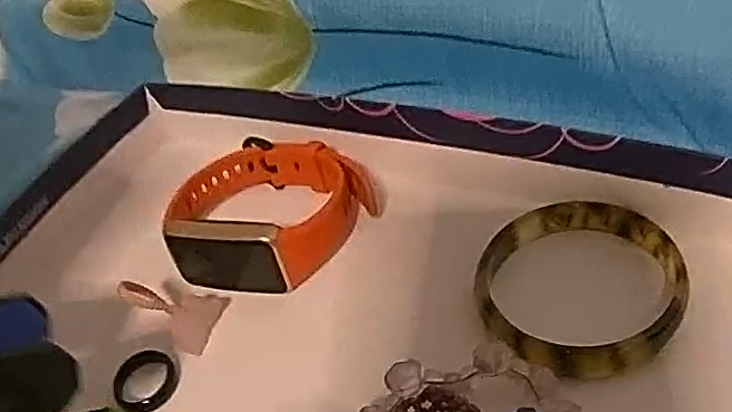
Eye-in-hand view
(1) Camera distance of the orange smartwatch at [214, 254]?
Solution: 206 mm
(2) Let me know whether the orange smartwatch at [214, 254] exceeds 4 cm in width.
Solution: yes
